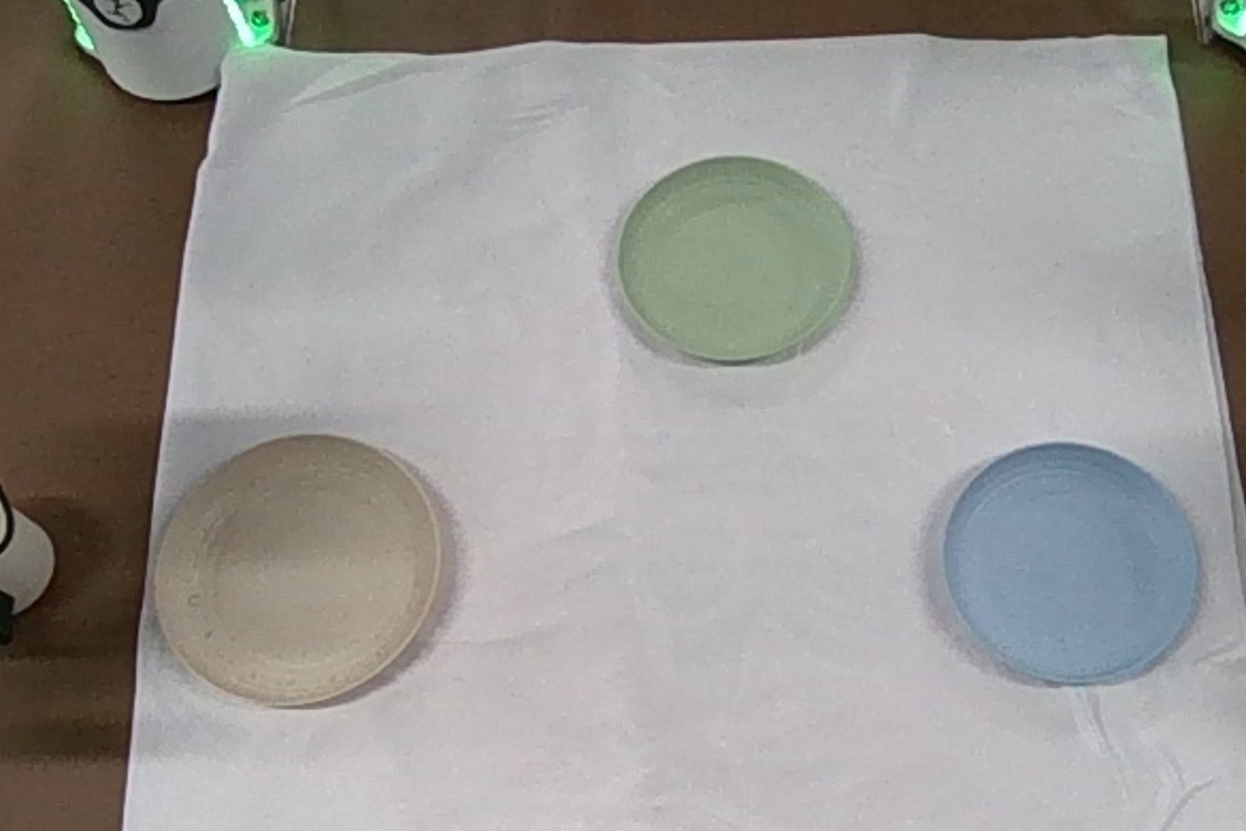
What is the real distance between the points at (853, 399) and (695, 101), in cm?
32.4
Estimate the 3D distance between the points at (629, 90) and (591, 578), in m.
0.48
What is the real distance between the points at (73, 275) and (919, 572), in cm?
79.8
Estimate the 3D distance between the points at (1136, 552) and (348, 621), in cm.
63.8
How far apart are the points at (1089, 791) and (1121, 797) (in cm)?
2.4
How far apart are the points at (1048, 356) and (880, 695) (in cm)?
33.4
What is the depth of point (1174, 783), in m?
1.05
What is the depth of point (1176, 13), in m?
1.31
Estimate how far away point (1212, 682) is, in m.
1.08
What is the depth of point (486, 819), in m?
1.05
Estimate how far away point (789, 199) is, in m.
1.23
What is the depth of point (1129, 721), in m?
1.07
